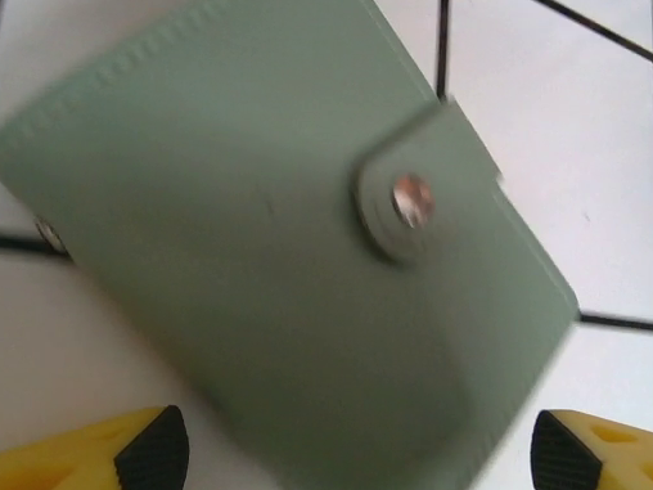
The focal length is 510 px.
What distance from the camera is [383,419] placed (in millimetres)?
95

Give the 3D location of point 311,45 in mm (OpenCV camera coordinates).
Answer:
(-3, -38, 96)

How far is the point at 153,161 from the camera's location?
0.083 meters

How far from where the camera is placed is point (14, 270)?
8.9 cm

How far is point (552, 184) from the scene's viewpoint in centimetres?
15.0

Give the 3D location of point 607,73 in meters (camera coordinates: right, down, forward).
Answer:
(0.096, -0.059, 0.169)

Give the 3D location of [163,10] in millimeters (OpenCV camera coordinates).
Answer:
(-33, -48, 106)

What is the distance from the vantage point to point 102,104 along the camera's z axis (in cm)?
8.1

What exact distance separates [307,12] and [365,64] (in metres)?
0.015

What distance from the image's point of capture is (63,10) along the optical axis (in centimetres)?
9.8

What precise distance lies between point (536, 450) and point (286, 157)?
7.0 centimetres

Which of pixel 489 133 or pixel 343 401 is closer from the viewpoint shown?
pixel 343 401

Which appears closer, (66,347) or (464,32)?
(66,347)

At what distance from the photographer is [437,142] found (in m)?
0.104

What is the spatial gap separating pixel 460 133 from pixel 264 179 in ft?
0.153

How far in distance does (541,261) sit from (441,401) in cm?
4.3

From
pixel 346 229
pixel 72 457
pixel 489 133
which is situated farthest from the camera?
pixel 489 133

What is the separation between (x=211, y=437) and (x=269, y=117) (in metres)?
0.062

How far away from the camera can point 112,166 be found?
8.1 cm

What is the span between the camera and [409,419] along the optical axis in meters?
0.097

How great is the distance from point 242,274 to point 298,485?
0.133ft

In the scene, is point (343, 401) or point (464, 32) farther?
point (464, 32)

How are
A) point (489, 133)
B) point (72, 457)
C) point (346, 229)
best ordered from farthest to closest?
1. point (489, 133)
2. point (346, 229)
3. point (72, 457)
